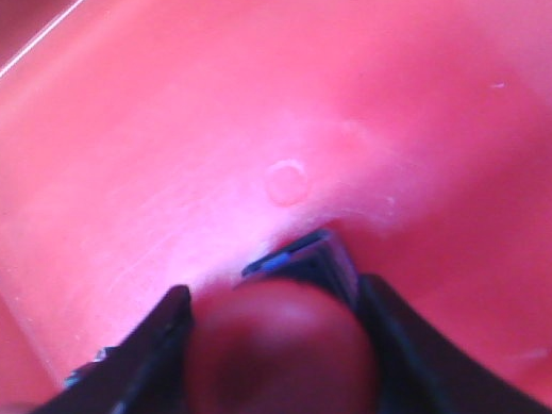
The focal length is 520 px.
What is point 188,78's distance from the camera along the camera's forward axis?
0.619 feet

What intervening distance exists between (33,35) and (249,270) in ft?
0.400

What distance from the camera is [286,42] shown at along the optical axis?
0.181m

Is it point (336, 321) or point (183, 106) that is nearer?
point (336, 321)

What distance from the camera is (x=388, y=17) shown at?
173 millimetres

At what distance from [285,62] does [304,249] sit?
66 mm

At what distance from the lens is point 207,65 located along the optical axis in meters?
0.187

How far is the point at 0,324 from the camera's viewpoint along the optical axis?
19.7 cm

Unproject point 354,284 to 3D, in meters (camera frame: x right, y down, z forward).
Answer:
(0.024, 0.023, 0.159)

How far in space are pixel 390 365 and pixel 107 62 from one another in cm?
16.2

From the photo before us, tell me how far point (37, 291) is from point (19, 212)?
0.031 m

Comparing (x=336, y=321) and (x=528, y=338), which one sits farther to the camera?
(x=528, y=338)

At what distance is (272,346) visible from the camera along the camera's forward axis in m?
0.092

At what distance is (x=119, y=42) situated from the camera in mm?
195

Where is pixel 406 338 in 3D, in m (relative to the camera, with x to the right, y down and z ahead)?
(0.021, 0.021, 0.086)

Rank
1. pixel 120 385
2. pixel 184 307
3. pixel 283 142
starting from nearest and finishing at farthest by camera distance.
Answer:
pixel 120 385
pixel 184 307
pixel 283 142

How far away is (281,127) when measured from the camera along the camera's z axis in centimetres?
18.1

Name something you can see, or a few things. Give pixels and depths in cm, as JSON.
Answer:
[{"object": "red tray", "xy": [146, 127], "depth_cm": 19.2}, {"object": "red button", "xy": [280, 361], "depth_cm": 9.1}]
